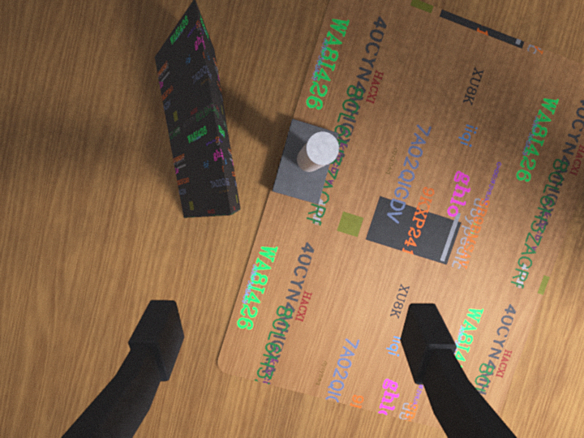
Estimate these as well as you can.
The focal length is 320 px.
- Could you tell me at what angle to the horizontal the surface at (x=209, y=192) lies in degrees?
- about 56 deg
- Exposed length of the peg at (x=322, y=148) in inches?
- about 3 inches
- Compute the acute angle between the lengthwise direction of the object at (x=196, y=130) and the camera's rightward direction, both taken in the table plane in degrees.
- about 81 deg
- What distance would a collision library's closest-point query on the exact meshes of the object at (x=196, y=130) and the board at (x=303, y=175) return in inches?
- about 1 inch
